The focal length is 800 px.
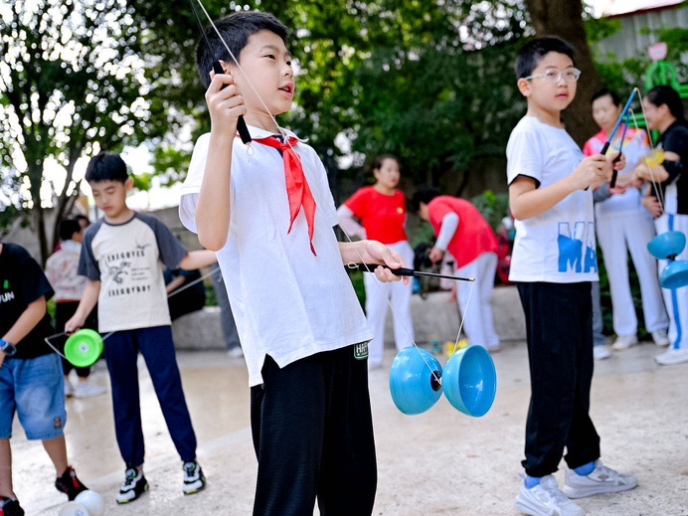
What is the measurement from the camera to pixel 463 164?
9697 millimetres

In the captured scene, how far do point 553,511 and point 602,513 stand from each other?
22 cm

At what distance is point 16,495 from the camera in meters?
4.19

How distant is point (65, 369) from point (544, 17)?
552 centimetres

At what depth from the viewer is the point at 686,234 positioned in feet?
18.2

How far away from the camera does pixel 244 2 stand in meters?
9.74

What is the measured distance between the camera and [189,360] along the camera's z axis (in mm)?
8786

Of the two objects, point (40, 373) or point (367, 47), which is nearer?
point (40, 373)

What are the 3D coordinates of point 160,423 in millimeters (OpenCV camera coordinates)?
(-1326, 1193, 5791)

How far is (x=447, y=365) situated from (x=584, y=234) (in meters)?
1.12

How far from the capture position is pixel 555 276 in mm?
3105

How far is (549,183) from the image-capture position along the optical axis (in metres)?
3.21

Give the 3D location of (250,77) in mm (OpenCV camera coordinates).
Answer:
(-270, -520, 2309)

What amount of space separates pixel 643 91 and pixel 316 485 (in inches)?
316

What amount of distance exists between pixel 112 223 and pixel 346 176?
6530 mm

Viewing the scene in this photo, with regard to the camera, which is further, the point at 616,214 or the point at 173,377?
the point at 616,214

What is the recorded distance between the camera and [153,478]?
14.2 feet

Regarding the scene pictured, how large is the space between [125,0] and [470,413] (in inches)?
329

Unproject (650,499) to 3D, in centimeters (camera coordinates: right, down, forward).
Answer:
(120, 94, 315)

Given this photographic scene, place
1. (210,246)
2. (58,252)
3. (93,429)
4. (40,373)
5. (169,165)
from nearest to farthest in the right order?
(210,246) → (40,373) → (93,429) → (58,252) → (169,165)

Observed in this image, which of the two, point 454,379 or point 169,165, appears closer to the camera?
point 454,379

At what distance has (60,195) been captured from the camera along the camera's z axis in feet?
32.4

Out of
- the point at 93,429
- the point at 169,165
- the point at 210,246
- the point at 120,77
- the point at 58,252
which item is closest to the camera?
the point at 210,246
